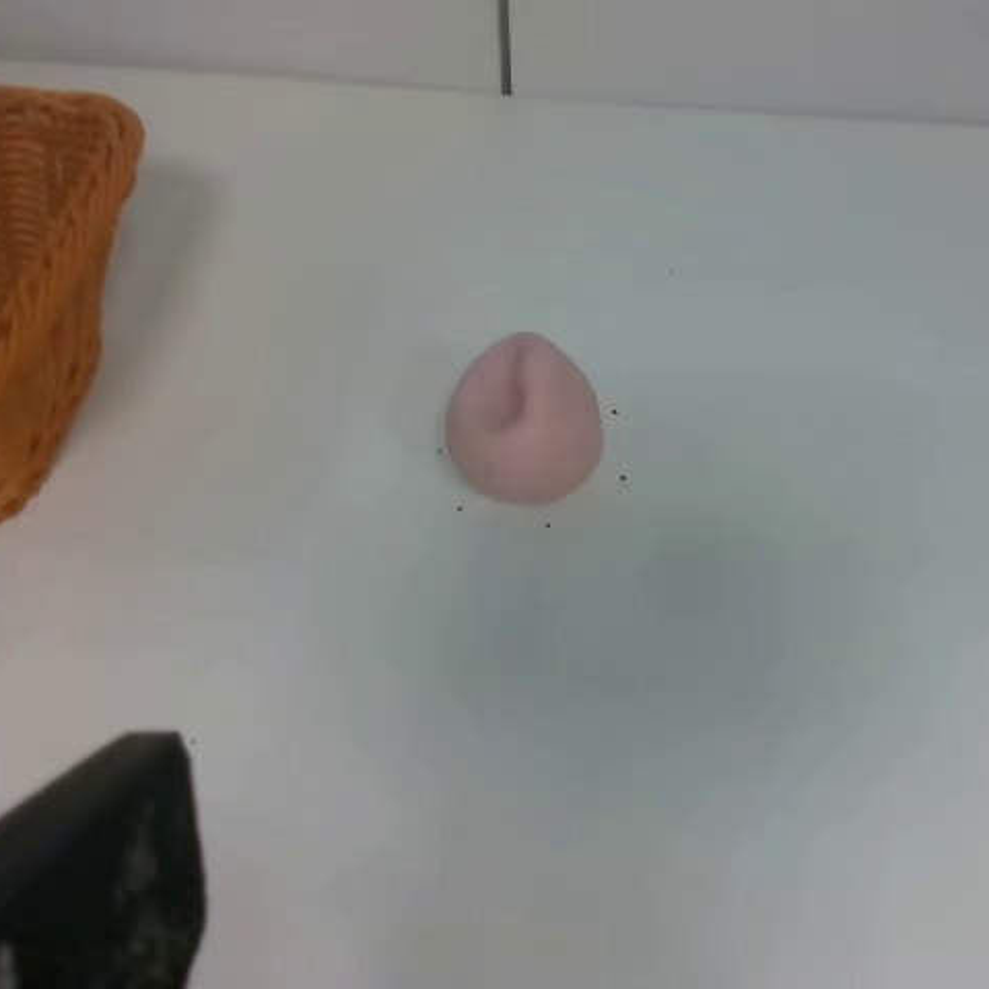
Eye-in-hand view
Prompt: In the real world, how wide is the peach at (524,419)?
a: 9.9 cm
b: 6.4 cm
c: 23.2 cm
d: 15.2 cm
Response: b

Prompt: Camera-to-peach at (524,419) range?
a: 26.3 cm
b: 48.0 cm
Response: b

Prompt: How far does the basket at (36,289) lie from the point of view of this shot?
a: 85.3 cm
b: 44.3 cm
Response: b

